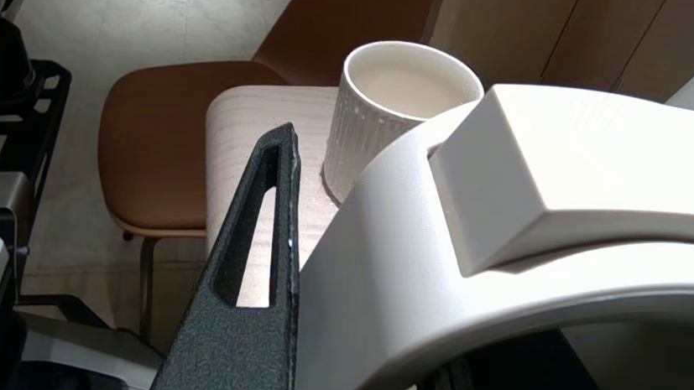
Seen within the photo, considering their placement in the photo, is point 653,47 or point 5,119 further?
point 5,119

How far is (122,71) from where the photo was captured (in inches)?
75.73

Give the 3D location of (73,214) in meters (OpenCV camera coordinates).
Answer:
(-0.727, 0.052, 1.391)

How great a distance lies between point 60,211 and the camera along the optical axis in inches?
54.71

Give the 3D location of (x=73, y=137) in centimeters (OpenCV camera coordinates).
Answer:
(-85.2, -17.7, 161.8)

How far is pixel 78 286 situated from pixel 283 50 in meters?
0.732

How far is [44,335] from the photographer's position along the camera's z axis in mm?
836

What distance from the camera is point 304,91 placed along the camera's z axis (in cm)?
51.9

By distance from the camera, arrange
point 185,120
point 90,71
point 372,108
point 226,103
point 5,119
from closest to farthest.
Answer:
1. point 372,108
2. point 226,103
3. point 5,119
4. point 185,120
5. point 90,71

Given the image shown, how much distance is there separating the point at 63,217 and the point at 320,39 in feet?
2.849

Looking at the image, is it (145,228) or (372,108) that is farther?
(145,228)

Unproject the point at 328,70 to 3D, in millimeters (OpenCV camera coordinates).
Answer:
(-33, -228, 980)

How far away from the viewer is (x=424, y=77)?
16.06 inches

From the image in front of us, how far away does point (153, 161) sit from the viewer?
2.802 ft

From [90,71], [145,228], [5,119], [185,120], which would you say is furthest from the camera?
[90,71]

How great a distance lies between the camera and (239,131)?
0.473m

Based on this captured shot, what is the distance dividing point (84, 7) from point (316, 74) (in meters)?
1.764

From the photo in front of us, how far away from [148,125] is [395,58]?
0.641 metres

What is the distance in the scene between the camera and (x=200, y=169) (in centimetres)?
85.2

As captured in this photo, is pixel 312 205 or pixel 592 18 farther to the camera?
pixel 592 18

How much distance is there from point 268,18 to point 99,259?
148.3cm

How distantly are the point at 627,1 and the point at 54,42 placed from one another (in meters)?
2.097

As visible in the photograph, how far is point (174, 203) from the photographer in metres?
0.792
